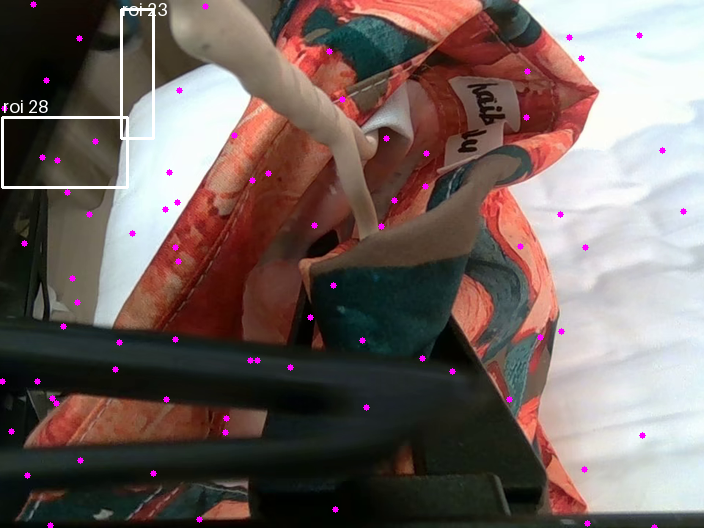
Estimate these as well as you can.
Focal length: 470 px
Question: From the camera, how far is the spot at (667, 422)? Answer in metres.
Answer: 0.314 meters

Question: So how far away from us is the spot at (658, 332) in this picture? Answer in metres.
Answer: 0.342 meters

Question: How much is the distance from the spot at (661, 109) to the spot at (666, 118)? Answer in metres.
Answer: 0.011 meters

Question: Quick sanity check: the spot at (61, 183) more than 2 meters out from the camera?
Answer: no

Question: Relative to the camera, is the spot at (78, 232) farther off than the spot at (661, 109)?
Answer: yes

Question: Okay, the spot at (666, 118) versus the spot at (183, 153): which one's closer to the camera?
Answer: the spot at (666, 118)

